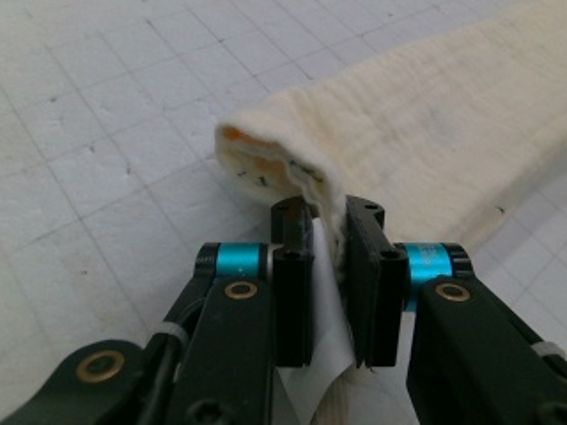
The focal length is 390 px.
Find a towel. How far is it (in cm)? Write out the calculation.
Position in the image: (426, 133)
Opposite edges: (424, 39), (494, 227)
Span in pixels = sqrt((494 - 424)^2 + (227 - 39)^2) = 201 px
True span ≈ 7.6 cm
Depth = focal length * true span / span in pixels = 390 * 7.6 / 201 = 14.7 cm
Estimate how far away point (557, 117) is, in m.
0.148
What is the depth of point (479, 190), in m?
0.132
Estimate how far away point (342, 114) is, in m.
0.133
